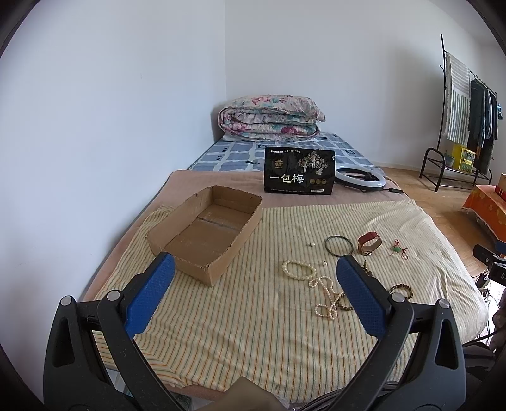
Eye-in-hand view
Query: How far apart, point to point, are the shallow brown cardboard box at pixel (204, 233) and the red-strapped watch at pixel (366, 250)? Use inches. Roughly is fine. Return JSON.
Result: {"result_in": 15}
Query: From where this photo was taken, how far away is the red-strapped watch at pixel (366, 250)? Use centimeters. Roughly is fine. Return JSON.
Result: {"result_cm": 39}
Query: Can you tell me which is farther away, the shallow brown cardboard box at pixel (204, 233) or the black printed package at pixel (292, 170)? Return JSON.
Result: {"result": "black printed package"}
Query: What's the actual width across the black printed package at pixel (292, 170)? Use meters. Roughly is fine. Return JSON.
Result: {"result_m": 0.15}
